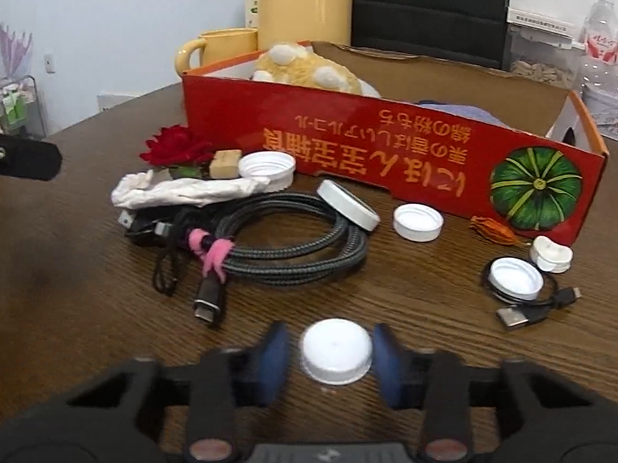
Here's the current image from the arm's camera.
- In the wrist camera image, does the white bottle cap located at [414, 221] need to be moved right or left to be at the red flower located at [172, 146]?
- Left
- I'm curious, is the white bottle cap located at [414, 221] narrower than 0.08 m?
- Yes
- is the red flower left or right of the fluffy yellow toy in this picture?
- Left
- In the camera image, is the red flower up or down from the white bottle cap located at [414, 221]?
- Up
